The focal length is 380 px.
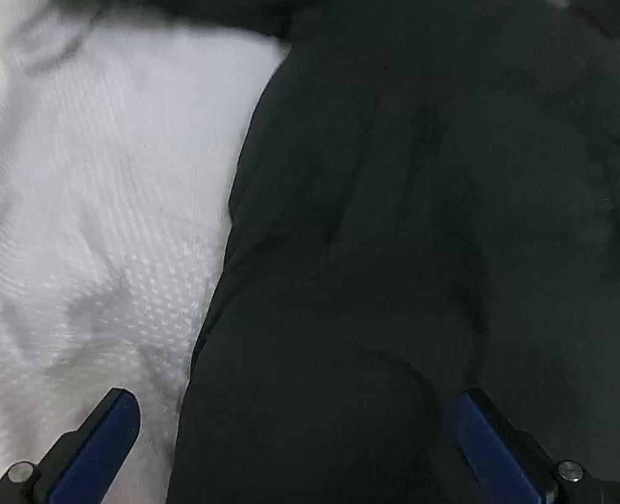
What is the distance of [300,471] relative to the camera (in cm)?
14.0

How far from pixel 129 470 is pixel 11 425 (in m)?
0.06

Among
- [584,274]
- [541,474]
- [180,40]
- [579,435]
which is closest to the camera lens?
[541,474]

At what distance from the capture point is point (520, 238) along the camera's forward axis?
0.621 ft

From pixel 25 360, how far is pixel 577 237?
31.7 centimetres

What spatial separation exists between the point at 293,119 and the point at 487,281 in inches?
5.40

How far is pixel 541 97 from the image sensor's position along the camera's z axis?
23.0cm

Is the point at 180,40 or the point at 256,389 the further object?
the point at 180,40

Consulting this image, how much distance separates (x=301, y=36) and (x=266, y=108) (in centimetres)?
7.1

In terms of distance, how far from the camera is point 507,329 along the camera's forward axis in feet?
0.54

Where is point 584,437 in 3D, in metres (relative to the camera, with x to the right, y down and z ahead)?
(0.145, 0.092, 0.141)

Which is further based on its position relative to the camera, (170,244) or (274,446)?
(170,244)

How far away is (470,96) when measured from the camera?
0.23 metres

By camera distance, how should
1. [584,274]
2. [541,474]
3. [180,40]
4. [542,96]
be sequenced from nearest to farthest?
1. [541,474]
2. [584,274]
3. [542,96]
4. [180,40]

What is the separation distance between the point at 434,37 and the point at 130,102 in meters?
0.23

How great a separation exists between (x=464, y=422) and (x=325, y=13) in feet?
0.91

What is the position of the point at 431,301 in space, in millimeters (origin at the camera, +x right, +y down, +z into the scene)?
(57, 22, 169)

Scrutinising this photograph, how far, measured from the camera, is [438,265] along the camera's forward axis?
0.18 meters

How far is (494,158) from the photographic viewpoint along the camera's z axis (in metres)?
0.21

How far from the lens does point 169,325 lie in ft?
0.58

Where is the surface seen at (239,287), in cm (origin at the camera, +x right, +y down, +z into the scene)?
(-3.4, 1.7, 17.9)

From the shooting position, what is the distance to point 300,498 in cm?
13.6

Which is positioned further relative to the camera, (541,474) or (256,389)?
(256,389)
